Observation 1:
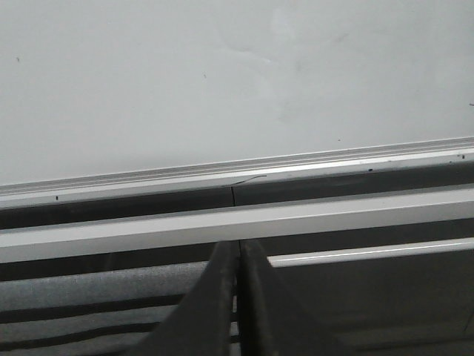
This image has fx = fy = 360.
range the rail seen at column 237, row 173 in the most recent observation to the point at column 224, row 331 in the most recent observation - 18.8 cm
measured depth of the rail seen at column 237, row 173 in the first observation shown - 25.3 cm
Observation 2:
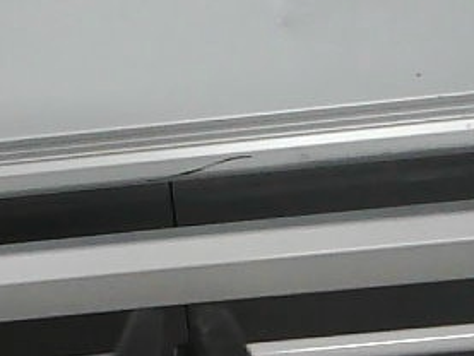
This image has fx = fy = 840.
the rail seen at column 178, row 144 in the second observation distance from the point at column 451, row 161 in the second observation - 8.8 cm
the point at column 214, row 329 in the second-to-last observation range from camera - 6.8 cm
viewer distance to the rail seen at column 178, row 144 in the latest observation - 25.4 cm
